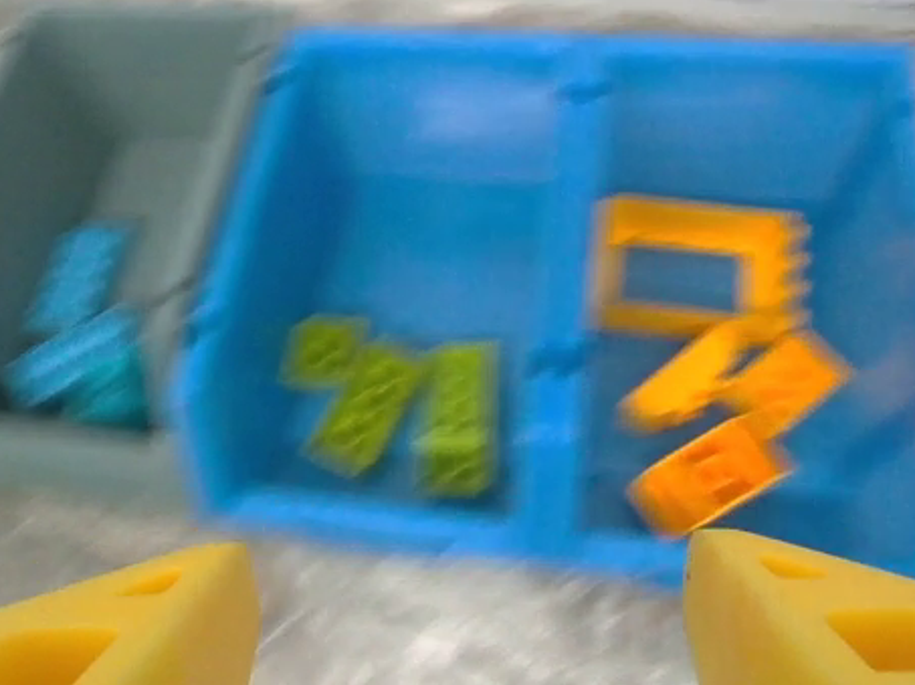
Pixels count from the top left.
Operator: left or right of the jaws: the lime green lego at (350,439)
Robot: left
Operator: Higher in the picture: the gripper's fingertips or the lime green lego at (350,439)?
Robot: the lime green lego at (350,439)
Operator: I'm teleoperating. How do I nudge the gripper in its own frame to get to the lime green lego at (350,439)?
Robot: 54 mm to the left, 169 mm down, 249 mm forward
